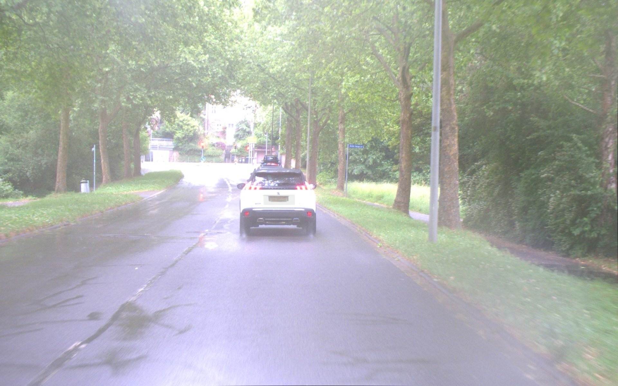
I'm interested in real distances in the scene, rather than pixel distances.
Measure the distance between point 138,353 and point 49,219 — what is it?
18.1 metres

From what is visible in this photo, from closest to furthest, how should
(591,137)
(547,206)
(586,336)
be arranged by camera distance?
(586,336), (591,137), (547,206)

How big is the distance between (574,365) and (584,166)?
30255 millimetres

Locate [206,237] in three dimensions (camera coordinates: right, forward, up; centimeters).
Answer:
(-220, 2409, -105)

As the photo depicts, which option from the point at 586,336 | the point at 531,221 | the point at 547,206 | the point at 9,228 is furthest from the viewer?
the point at 531,221

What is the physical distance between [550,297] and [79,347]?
17.4ft

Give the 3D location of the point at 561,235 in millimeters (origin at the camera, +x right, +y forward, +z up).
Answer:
(8863, 38343, -1604)

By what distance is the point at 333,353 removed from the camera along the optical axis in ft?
29.5

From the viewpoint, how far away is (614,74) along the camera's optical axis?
3450cm

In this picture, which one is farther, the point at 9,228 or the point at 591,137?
the point at 591,137

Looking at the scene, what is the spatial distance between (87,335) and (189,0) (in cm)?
3021

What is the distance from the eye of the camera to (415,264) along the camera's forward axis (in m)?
17.4

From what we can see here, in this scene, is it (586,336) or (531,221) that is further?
(531,221)

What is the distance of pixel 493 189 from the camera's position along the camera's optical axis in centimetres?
4536

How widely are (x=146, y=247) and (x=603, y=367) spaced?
523 inches

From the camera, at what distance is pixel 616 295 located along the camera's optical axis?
12617mm

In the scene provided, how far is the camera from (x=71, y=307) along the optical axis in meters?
11.7

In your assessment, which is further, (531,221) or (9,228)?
(531,221)

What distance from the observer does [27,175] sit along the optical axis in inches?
2858

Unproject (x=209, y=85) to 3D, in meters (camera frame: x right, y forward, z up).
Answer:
(-6.29, 71.05, 6.63)

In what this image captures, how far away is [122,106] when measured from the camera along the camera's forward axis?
260 feet

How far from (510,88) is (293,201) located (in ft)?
58.5

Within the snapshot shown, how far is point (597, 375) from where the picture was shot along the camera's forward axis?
7.66 m
